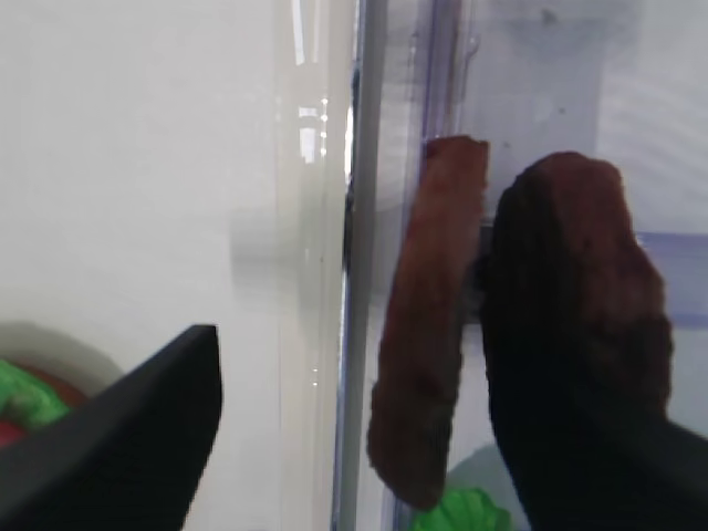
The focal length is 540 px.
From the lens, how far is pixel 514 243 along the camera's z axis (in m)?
0.15

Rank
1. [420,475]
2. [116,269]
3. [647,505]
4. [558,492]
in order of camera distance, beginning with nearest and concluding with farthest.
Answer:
[647,505], [558,492], [420,475], [116,269]

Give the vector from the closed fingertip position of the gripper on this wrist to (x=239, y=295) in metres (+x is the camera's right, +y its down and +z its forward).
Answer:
(-0.042, -0.008, 0.072)

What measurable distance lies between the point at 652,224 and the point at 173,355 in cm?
16.2

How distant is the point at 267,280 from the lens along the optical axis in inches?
7.60

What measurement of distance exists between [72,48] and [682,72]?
0.636ft

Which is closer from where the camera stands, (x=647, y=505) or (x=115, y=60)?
(x=647, y=505)

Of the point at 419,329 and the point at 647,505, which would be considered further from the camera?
the point at 419,329

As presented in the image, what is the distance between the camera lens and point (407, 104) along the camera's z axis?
17.7 centimetres

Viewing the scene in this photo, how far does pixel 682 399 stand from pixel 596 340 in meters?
0.14

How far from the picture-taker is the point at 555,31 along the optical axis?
6.70 inches

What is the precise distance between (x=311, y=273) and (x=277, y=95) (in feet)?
0.20

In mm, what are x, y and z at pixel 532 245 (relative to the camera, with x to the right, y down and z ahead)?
(43, -1, 132)

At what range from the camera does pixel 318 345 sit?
199 millimetres

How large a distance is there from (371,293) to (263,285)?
3.9 centimetres

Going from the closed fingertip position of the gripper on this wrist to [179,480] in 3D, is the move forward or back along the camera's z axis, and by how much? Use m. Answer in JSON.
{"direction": "back", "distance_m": 0.025}

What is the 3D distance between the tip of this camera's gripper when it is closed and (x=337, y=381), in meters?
0.09

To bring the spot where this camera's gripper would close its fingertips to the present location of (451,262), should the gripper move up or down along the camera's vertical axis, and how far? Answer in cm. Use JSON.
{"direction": "up", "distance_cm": 2.2}

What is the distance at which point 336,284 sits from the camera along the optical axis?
19.3 cm

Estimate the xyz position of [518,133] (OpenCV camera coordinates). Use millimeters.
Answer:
(53, -38, 179)

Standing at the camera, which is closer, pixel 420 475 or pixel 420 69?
pixel 420 475

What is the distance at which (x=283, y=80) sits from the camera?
0.574ft

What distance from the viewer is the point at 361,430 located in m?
0.21

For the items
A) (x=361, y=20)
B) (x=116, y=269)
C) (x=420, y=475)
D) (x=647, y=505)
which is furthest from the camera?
(x=116, y=269)

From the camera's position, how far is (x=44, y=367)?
202 millimetres

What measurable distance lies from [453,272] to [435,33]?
4.02 inches

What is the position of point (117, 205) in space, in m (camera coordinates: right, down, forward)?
(-0.082, -0.015, 0.186)
